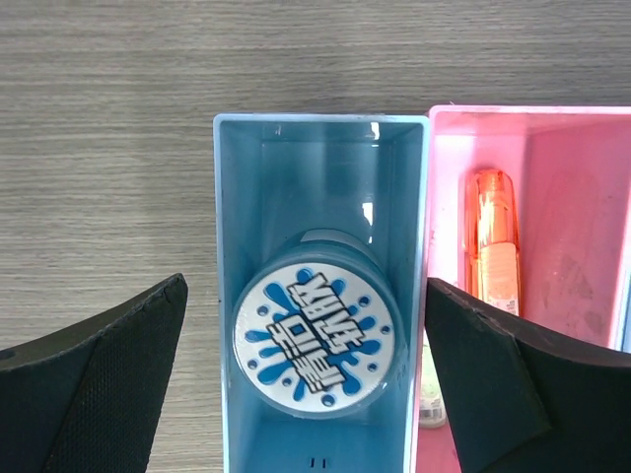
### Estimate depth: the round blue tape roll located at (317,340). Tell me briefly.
0.138 meters, roughly.

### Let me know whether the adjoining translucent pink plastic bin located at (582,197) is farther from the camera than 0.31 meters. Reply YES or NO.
NO

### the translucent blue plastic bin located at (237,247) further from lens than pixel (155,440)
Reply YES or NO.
NO

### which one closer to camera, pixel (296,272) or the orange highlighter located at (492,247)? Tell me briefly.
The nearer one is pixel (296,272).

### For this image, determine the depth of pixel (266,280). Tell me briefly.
Depth: 0.134 meters.

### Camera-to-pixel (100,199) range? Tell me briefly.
The depth is 0.208 meters.

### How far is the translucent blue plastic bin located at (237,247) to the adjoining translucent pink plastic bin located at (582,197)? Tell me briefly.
Estimated: 0.144 meters.

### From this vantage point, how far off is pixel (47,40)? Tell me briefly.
That's 0.196 meters.

